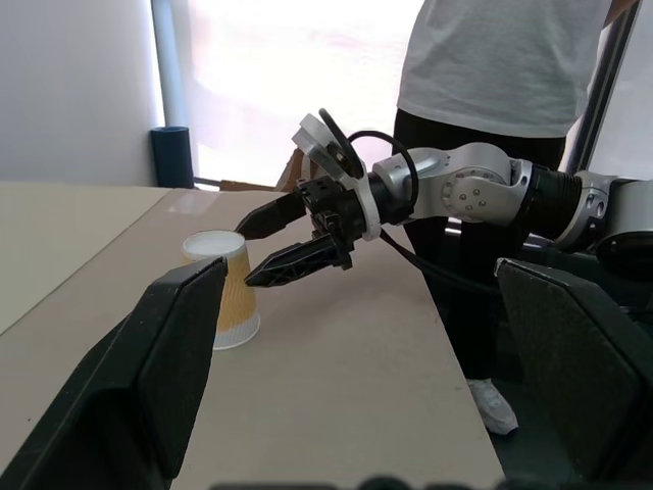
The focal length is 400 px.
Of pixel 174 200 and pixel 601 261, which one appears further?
pixel 174 200

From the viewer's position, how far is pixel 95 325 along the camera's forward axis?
0.354 metres

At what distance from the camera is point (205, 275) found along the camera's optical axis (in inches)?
3.47

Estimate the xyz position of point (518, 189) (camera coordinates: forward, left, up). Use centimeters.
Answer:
(32.5, -15.6, 4.7)

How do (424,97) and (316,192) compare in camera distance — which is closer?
(316,192)

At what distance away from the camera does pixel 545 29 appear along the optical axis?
0.717 meters

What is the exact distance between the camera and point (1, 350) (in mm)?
318

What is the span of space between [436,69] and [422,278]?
20.84 inches

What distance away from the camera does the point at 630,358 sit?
2.42 inches

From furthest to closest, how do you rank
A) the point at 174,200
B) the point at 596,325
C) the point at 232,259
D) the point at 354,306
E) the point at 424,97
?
the point at 424,97 > the point at 174,200 > the point at 354,306 > the point at 232,259 > the point at 596,325

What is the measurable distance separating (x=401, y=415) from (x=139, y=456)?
0.809ft

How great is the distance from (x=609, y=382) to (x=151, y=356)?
0.073 meters

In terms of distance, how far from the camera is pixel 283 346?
33.8cm

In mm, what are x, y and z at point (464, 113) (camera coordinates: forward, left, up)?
(794, -273, 264)

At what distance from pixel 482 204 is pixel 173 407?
12.33 inches

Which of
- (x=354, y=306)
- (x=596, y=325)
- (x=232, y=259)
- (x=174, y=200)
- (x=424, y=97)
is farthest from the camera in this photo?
(x=424, y=97)

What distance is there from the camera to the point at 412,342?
35.0 centimetres

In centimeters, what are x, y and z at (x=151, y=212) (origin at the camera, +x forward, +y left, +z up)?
(60.4, 26.4, 5.1)

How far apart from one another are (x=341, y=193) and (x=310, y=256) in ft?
0.204

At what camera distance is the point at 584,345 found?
0.070 metres

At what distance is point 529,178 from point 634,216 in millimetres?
80

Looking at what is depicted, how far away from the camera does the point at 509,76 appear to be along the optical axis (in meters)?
0.755

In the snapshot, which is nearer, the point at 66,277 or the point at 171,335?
the point at 171,335
